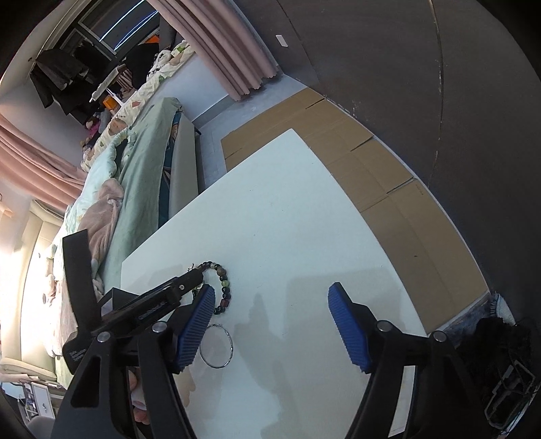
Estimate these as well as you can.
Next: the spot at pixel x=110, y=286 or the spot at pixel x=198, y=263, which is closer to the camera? Looks like the spot at pixel x=198, y=263.
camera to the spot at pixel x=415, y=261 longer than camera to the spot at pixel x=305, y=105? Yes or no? No
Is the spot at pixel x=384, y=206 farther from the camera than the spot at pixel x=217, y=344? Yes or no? Yes
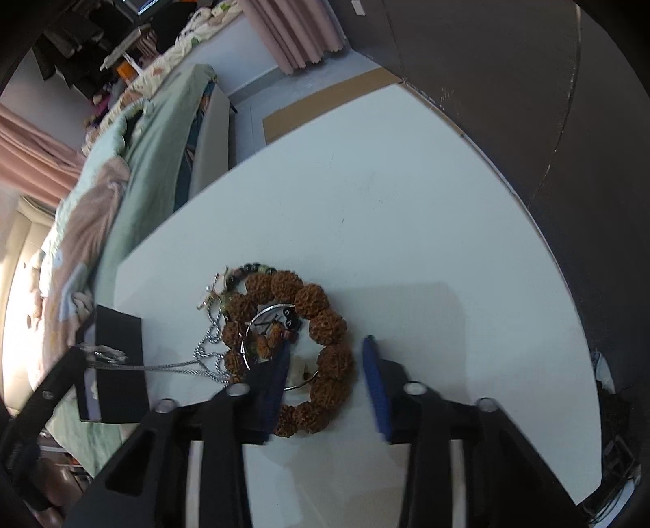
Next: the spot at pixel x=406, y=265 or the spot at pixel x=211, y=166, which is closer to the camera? Looks like the spot at pixel x=406, y=265.
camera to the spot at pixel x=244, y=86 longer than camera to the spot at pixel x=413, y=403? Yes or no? Yes
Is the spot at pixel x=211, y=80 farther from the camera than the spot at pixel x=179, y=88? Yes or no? Yes
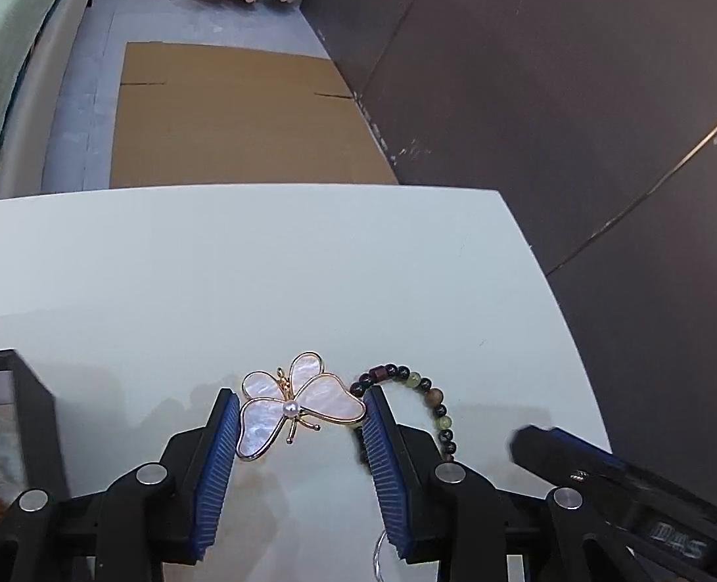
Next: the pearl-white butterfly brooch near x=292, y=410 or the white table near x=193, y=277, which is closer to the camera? Looks like the pearl-white butterfly brooch.
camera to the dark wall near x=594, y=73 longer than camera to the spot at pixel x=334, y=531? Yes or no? Yes
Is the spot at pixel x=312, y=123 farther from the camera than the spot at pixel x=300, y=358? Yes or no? Yes
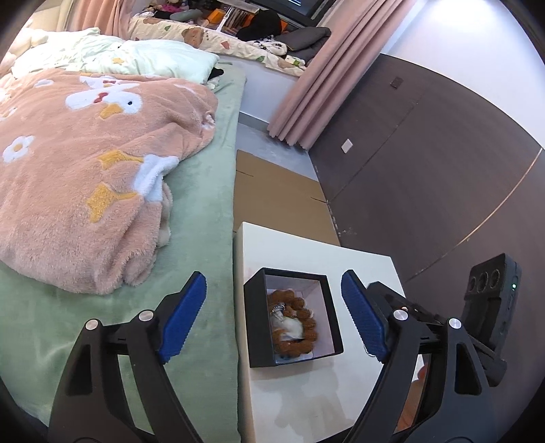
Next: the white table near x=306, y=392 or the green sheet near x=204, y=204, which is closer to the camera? Looks like the white table.
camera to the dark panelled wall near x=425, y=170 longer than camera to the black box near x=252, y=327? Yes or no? Yes
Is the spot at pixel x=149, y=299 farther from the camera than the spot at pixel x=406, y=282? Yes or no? No
